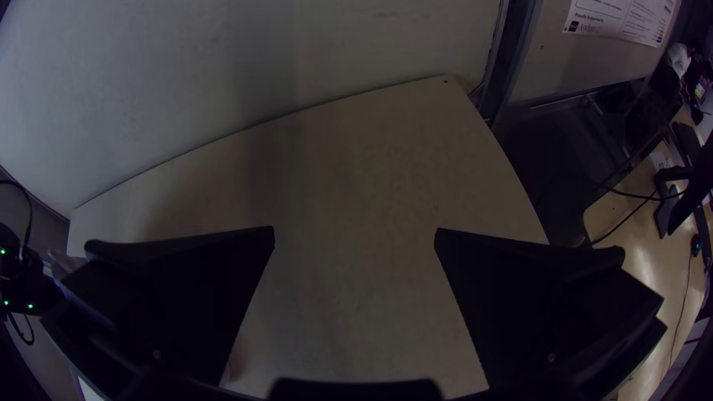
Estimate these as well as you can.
Question: Can you tell how far the point at 246,205 is from the camera?
Answer: ~36.7 cm

Question: Does the point at 331,191 or the point at 419,359 sit farther from the camera?
Answer: The point at 331,191

Question: Could you estimate how far the point at 448,216 is from the camera?
Answer: ~32.1 cm

Question: Camera distance of the point at 366,297?
Answer: ~28.4 cm

Question: Between the point at 331,191 and the point at 154,119, how far is it?
Answer: ~37.7 cm

Question: From the camera, how far is the point at 189,81?
Answer: ~34.2 cm

Question: Estimate depth: the point at 154,119.
Answer: ~37.3 cm

Question: Find the real distance, not the image one, between the point at 189,81 and the point at 448,216.
Answer: ~45.1 cm

